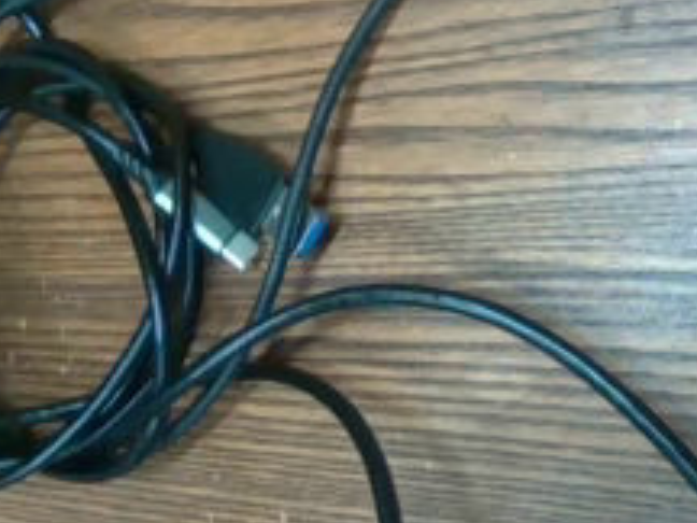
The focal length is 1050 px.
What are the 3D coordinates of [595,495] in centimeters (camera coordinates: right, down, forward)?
(5.3, 5.1, 22.7)

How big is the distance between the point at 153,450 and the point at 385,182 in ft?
0.31

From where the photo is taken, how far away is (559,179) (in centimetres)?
23.0

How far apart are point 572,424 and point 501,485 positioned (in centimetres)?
2.2

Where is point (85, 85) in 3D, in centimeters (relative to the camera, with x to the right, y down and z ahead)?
(-6.9, -4.6, 27.3)

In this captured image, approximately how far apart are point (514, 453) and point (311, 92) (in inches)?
3.87

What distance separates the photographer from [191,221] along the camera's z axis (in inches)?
10.10

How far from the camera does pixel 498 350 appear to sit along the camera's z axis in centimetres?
23.6

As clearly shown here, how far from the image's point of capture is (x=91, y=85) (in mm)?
272

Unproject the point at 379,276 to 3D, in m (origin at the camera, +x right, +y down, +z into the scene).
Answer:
(0.007, 0.004, 0.249)

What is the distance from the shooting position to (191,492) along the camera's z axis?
273 millimetres

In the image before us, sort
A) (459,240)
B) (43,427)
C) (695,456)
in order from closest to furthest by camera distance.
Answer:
(695,456)
(459,240)
(43,427)

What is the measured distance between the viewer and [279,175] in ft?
0.84

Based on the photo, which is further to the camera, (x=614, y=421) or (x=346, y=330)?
(x=346, y=330)

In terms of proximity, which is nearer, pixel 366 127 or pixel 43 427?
pixel 366 127

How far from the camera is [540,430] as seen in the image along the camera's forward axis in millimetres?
232

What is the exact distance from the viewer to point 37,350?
29.7 cm

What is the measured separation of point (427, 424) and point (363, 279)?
0.123ft

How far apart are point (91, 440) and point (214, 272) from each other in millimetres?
55

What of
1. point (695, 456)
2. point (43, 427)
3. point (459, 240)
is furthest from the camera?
point (43, 427)

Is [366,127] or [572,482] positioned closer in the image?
[572,482]

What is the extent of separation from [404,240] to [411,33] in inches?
1.86

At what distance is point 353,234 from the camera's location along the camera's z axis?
0.25 meters
